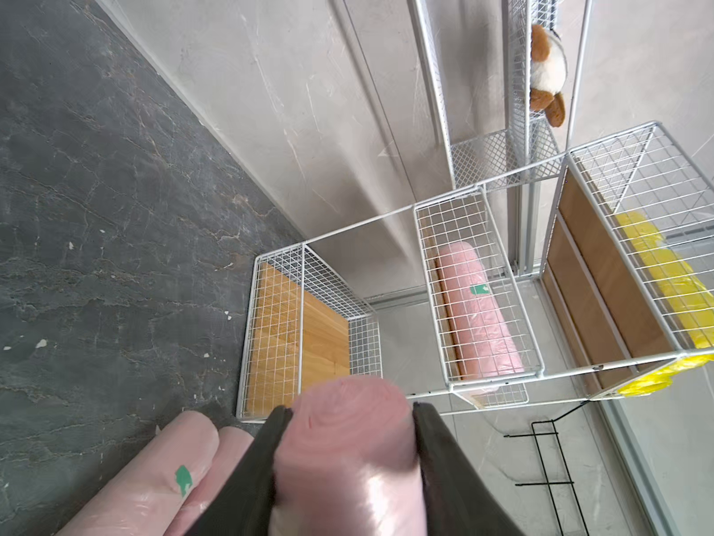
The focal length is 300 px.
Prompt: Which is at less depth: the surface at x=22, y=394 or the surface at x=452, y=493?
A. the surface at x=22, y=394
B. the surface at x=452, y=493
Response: B

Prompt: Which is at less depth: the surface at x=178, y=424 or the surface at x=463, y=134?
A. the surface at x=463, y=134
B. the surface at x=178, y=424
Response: B

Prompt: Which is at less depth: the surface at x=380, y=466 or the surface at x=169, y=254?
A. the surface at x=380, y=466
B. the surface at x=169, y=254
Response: A

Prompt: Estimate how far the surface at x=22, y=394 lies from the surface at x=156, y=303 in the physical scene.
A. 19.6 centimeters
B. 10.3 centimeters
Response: B

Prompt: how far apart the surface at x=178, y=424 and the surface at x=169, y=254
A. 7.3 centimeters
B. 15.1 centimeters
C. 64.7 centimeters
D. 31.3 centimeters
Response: B

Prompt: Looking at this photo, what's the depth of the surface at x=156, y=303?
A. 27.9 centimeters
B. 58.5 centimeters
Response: A

